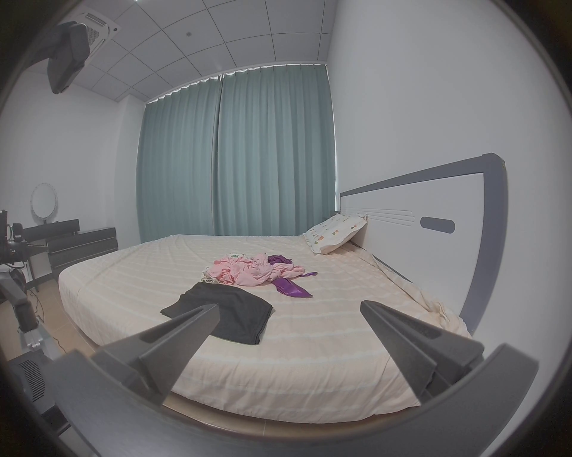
Out of the point at (x=251, y=281) and the point at (x=168, y=205), which is closer in? Reply in plain English.
Answer: The point at (x=251, y=281) is in front.
What's the camera depth reading for the point at (x=269, y=228)? Reply in plain English.
Answer: I'd say 6.6 ft.
Any idea how far the point at (x=251, y=281) is from the point at (x=266, y=203)? Reply in plain English.
Answer: Around 4.8 ft, point to point.
Can you tell if the point at (x=258, y=226) is more than 10 ft away from the camera?
Answer: nope
